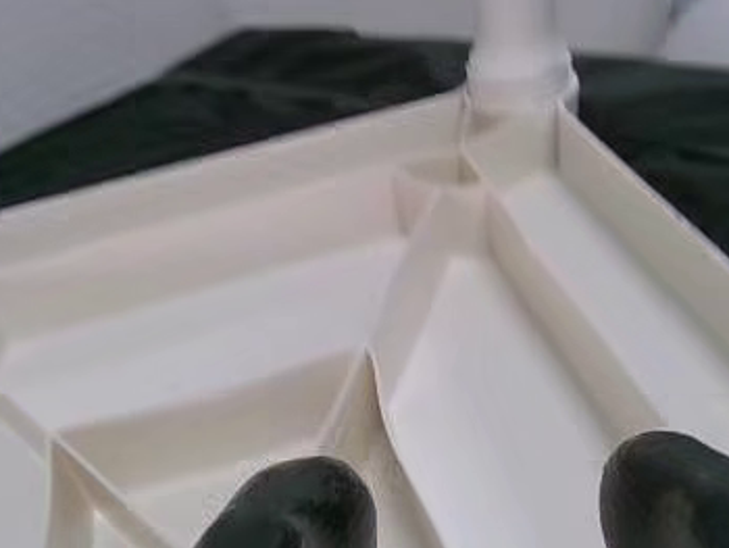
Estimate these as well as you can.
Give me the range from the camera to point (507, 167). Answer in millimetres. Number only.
301

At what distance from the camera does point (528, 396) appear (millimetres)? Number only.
209

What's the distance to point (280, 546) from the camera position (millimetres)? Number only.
72

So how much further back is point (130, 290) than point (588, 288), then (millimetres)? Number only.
58

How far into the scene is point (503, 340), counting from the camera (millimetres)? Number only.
232

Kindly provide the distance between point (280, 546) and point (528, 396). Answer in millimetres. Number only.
146

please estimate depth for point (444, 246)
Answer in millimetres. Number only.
274

